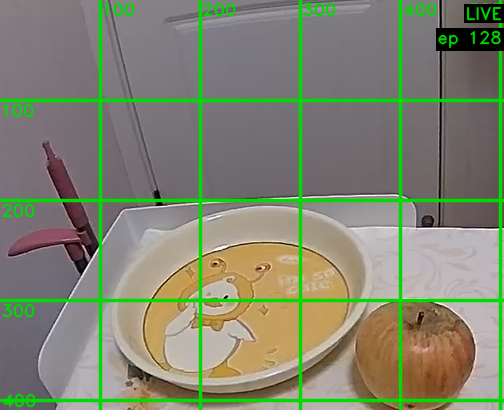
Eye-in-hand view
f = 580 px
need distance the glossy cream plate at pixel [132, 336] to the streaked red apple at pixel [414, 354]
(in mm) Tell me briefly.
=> Just about 216 mm.
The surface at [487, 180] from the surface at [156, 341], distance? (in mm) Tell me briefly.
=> Approximately 1184 mm.
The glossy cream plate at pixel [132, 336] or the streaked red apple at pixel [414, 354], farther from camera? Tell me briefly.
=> The glossy cream plate, I'd say.
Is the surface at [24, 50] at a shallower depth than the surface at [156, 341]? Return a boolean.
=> false
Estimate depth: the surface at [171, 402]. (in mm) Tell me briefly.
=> Somewhere near 387 mm.
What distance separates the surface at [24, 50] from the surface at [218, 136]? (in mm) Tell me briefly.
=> It's about 551 mm.
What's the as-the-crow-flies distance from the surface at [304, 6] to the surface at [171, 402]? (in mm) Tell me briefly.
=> Best guess: 1060 mm.
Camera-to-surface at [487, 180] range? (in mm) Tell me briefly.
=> About 1395 mm.
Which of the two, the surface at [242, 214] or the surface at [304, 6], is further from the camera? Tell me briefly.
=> Looks like the surface at [304, 6].
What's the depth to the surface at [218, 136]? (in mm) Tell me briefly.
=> Looks like 1477 mm.
